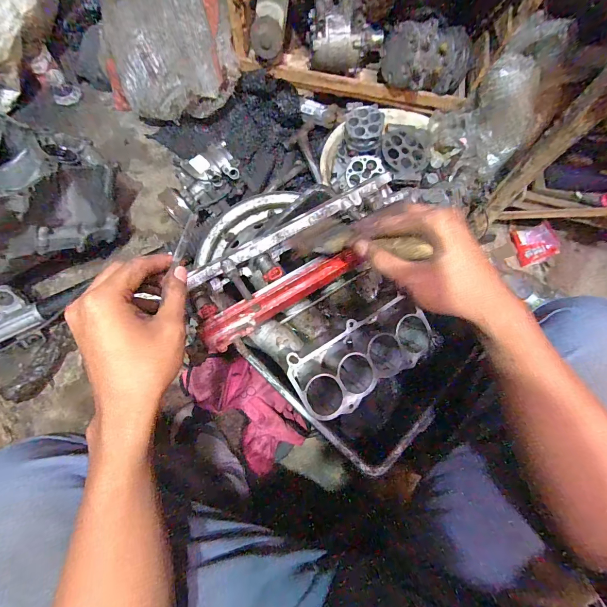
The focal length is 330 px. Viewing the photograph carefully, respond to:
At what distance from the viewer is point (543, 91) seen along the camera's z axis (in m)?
0.665

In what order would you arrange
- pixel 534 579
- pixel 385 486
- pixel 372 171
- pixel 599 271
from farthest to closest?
pixel 599 271, pixel 372 171, pixel 385 486, pixel 534 579

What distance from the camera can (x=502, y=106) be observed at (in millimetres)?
705

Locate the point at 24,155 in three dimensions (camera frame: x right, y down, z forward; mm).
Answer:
(-535, -282, 623)

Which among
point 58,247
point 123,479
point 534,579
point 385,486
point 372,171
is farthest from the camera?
point 372,171

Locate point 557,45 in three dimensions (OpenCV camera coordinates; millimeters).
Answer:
(468, -476, 625)

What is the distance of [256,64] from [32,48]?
592mm

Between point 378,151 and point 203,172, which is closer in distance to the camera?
point 203,172

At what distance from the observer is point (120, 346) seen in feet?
0.755

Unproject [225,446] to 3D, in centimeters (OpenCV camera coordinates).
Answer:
(-16.3, 29.7, 66.7)

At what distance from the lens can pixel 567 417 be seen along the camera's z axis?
257 mm

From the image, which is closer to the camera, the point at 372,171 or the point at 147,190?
the point at 372,171

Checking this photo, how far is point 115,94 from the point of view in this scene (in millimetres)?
889

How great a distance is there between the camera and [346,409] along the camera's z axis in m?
0.468

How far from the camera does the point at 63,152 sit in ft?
2.106

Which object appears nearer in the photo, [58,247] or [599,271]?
[58,247]

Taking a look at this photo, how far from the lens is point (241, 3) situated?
706mm

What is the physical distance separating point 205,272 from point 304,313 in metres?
0.167

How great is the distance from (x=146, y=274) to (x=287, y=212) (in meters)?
0.348

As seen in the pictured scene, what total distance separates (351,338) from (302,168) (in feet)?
1.709

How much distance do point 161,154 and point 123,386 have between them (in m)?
0.830

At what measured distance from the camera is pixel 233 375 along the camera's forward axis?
0.667m

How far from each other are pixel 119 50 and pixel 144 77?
0.254 feet
